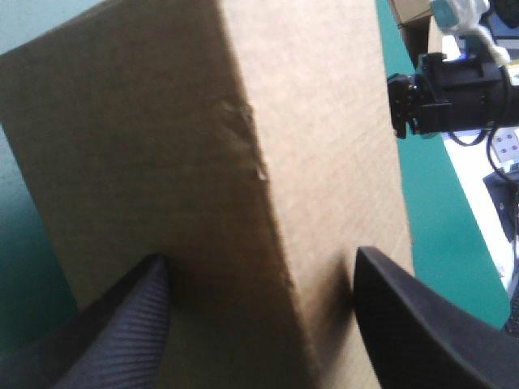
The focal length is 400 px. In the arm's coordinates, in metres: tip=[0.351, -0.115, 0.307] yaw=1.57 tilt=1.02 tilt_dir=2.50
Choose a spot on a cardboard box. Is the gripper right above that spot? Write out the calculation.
Cardboard box: at (202, 161)
Spot straight below the gripper: (262, 279)
Offset right in the picture ≈ -0.033 m
Offset up in the picture ≈ 0.025 m
Picture right, in the arm's axes = (cos(yaw), sin(yaw)) = (cos(1.57), sin(1.57)) = (0.001, 1.000)
Picture up, in the arm's axes = (-sin(yaw), cos(yaw)) = (-1.000, 0.001)
Move = offset right × picture right + offset up × picture up = -0.033 × (0.001, 1.000) + 0.025 × (-1.000, 0.001) = (-0.025, -0.033) m
Target = tip + move = (0.351, -0.115) + (-0.025, -0.033) = (0.326, -0.148) m
Length of the move = √((-0.025)² + (-0.033)²) = 0.041 m
Lined up (within 0.02 m)? 0.041 ≥ 0.02, so no
